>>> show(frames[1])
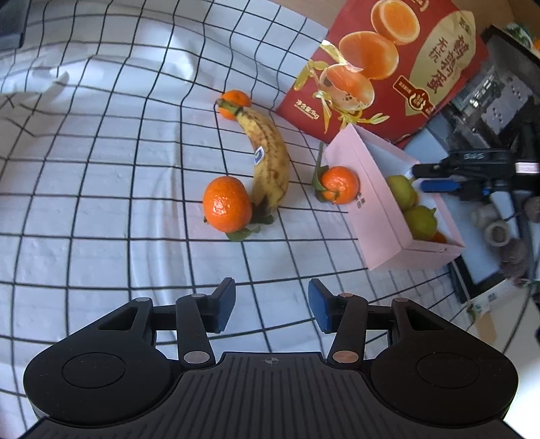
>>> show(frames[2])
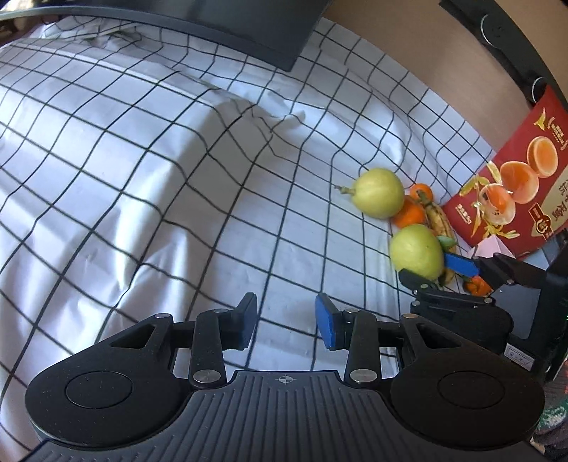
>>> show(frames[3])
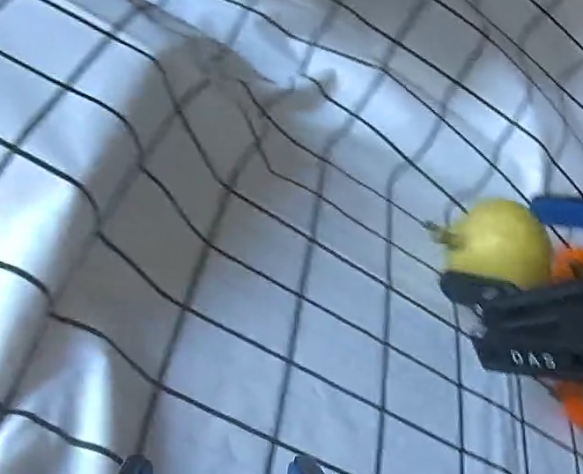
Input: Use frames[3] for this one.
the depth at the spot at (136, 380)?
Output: Around 21.0 cm.
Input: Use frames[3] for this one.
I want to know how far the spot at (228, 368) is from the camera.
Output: Somewhere near 24.0 cm.
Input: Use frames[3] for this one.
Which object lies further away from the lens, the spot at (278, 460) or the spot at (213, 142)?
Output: The farther one is the spot at (213, 142).
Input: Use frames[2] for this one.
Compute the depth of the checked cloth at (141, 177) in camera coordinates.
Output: About 17.5 cm from the camera.
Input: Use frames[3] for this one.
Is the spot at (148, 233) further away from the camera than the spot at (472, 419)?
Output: No.
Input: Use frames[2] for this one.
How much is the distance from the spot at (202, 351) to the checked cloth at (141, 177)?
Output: Just about 15.4 cm.
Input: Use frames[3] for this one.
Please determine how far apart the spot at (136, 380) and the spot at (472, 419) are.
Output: Looks like 17.1 cm.
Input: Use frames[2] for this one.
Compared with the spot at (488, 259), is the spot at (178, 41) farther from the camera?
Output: Yes.
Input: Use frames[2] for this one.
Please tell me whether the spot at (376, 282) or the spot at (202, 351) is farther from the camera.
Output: I think the spot at (376, 282).
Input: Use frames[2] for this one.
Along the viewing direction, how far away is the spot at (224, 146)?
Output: 24.1 cm or so.
